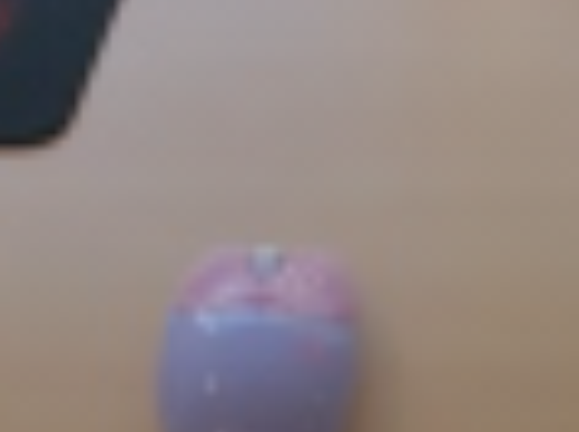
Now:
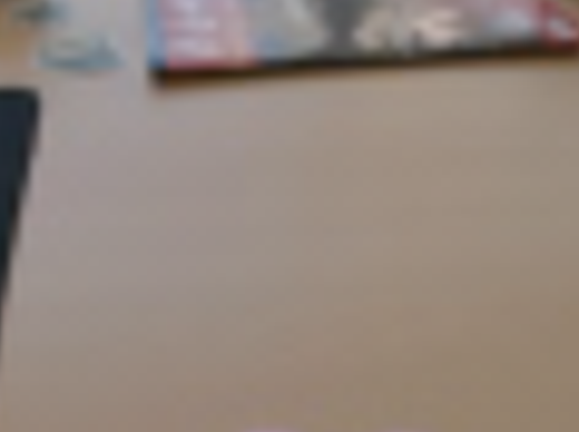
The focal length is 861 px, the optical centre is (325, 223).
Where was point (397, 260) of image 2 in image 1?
[405, 53]
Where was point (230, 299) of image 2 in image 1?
[269, 68]
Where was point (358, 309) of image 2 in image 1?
[367, 80]
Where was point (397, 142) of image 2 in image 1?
out of view
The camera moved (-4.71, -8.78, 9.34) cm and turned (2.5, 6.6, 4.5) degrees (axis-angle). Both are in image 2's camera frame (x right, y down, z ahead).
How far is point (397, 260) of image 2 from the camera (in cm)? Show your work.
Same point in image 1: (405, 53)
Lens distortion: small
Without the rotation = (405, 53) rotated by (-2.5, -6.6, -4.5) degrees = (293, 90)
Parallax in y = 90 - 260 = -170 px
Pixels from centre = 90 - 223 = -133 px
Depth = (focal length * move down - pixels from centre * move ahead) / parallax = (861 * (-8.78) - (-133) * 9.34) / (-170) = (-7559.58 - (-1242.22)) / (-170) = -6317.36 / (-170) = 37.2 cm
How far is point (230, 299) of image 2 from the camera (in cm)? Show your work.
Same point in image 1: (269, 68)
Lens distortion: small
Without the rotation = (269, 68) rotated by (-2.5, -6.6, -4.5) degrees = (158, 113)
Parallax in y = 113 - 299 = -186 px
Pixels from centre = 113 - 223 = -110 px
Depth = (focal length * move down - pixels from centre * move ahead) / parallax = (861 * (-8.78) - (-110) * 9.34) / (-186) = (-7559.58 - (-1027.4)) / (-186) = -6532.18 / (-186) = 35.1 cm
